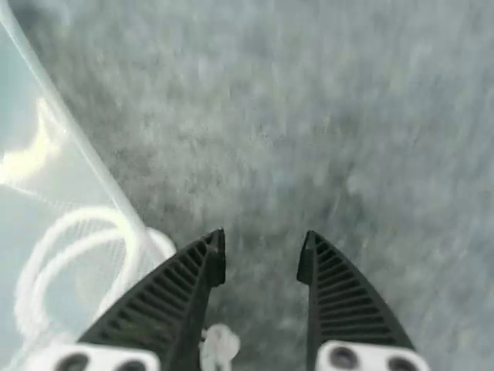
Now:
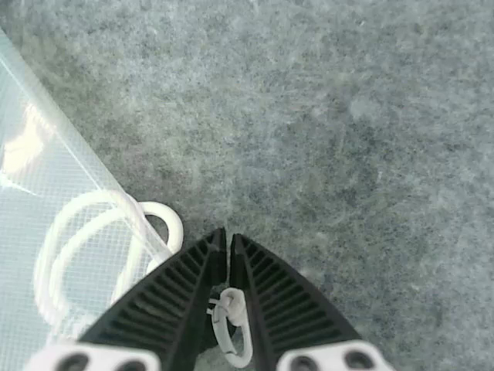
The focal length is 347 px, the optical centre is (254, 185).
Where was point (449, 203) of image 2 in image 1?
[422, 282]
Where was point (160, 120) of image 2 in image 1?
[172, 158]
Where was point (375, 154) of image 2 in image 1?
[362, 226]
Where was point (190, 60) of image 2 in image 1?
[210, 111]
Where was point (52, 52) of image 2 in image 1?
[82, 76]
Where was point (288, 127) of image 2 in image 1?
[289, 187]
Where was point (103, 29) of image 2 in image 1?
[135, 67]
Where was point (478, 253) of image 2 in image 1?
[442, 332]
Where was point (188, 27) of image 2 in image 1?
[214, 82]
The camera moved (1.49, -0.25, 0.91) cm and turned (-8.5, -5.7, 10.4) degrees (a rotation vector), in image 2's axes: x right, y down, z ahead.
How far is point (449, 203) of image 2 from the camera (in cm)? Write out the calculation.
Same point in image 1: (422, 282)
Lens distortion: small
Corrected for the turn = (422, 282) rotated by (8.5, 5.7, -10.4) degrees = (473, 197)
Shift in x = 473 - 449 = 24 px
Pixels from centre = 473 - 254 = 219 px
Depth = (focal length * move right - pixels from centre * move ahead) / shift = (347 * 1.49 - 219 * 0.91) / 24 = (517.03 - 199.29) / 24 = 317.74 / 24 = 13.2 cm
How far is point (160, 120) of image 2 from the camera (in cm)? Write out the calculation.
Same point in image 1: (172, 158)
Lens distortion: small
Corrected for the turn = (172, 158) rotated by (8.5, 5.7, -10.4) degrees = (198, 119)
Shift in x = 198 - 160 = 38 px
Pixels from centre = 198 - 254 = -56 px
Depth = (focal length * move right - pixels from centre * move ahead) / shift = (347 * 1.49 - (-56) * 0.91) / 38 = (517.03 - (-50.96)) / 38 = 567.99 / 38 = 14.9 cm
